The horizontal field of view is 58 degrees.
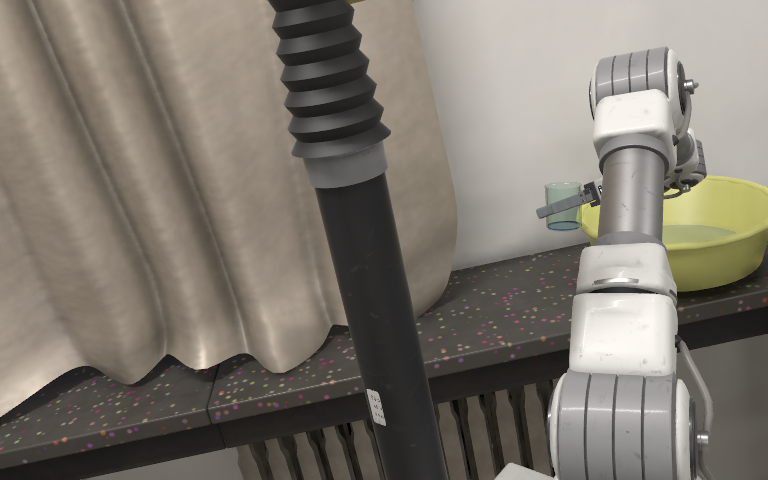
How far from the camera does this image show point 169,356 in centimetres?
139.6

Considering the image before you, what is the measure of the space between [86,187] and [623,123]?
0.909 metres

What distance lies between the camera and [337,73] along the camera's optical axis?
0.442 meters

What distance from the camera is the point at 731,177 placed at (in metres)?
1.363

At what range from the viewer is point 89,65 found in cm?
109.4

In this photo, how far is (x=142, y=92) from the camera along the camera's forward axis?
3.810 ft

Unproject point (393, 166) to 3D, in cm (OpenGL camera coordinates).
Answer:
(1.7, 12.9, -121.8)

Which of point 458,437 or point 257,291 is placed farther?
point 458,437

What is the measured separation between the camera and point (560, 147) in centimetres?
142.4

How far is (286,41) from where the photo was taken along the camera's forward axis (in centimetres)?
44.7

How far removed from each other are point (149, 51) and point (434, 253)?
61.0 centimetres

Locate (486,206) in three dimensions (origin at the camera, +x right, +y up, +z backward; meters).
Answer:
(0.215, 0.070, -1.457)

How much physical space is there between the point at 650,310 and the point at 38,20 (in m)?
1.050

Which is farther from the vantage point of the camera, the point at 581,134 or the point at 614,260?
the point at 581,134

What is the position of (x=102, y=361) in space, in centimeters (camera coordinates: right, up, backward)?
(-53.4, -23.0, -131.7)

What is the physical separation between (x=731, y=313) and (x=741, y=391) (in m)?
0.591

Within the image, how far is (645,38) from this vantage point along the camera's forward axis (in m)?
1.358

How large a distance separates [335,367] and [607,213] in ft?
2.315

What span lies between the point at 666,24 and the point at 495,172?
433 millimetres

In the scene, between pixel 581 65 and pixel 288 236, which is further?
pixel 581 65

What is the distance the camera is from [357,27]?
1.132m

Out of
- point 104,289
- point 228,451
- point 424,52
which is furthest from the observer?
point 228,451

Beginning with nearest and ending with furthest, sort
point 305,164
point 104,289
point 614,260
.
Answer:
1. point 305,164
2. point 614,260
3. point 104,289
